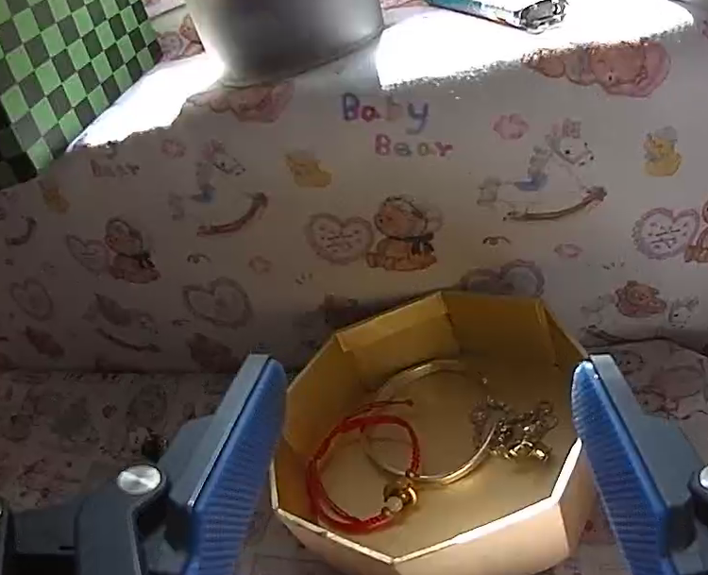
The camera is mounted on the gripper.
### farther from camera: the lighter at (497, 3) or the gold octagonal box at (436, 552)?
It's the lighter.

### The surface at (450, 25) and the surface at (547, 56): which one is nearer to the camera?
Going with the surface at (547, 56).

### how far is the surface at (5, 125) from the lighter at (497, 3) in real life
About 7.9 in, straight-line.

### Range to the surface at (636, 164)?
Maybe 7.1 in.

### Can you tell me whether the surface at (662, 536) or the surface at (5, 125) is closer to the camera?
The surface at (662, 536) is the nearer one.

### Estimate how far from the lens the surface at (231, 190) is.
The camera is 9.0 in from the surface at (231, 190).

